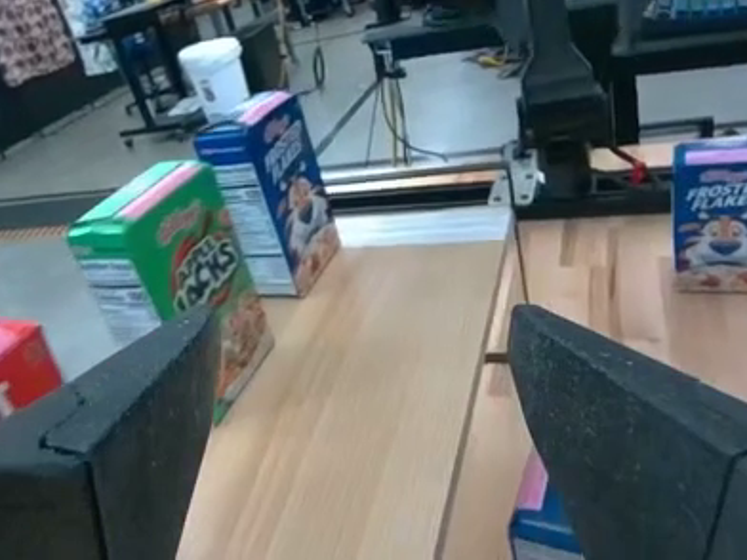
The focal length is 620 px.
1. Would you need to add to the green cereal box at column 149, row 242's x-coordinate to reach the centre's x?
yes
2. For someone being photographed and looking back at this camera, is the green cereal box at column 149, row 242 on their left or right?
right
